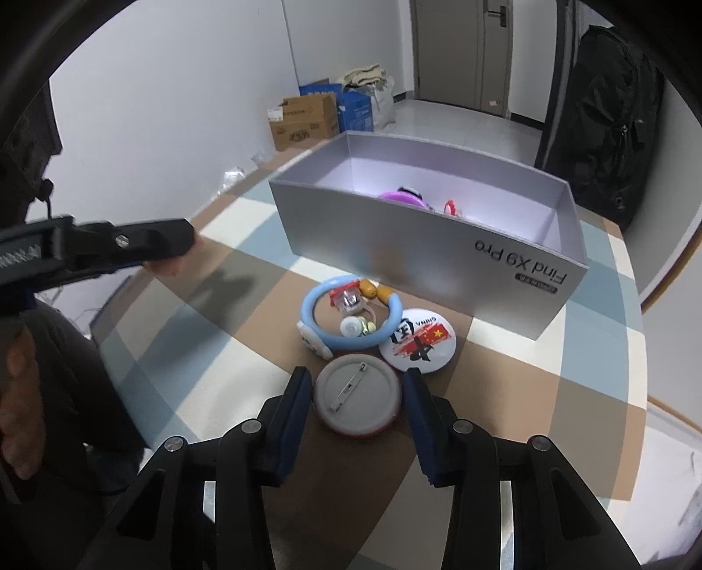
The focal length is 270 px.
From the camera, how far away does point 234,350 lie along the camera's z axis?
0.496 ft

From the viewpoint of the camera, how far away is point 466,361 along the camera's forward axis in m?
0.135

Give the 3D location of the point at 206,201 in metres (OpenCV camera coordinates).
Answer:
(-0.619, -0.420, 0.917)

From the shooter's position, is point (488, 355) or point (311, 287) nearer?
point (488, 355)

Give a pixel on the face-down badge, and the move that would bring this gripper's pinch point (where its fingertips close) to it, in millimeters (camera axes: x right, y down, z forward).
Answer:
[358, 401], offset (-1, 8, -12)

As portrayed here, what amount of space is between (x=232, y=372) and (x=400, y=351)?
3.80 inches

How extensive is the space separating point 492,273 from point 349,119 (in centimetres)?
127.8

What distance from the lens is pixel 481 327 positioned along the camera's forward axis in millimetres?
146

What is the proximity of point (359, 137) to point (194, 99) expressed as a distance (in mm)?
961

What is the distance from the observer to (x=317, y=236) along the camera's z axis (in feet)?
0.549

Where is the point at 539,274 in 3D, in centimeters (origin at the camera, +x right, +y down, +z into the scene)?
(8.3, -1.4, 10.4)

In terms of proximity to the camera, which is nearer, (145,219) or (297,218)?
(297,218)

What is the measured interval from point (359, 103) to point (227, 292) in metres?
1.306

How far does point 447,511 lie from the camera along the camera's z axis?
91 mm

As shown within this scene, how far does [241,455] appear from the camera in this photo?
0.197ft

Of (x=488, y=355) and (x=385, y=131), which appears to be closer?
(x=488, y=355)

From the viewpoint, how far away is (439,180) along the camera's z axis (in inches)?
7.47

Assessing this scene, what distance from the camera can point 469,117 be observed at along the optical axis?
1.590 m
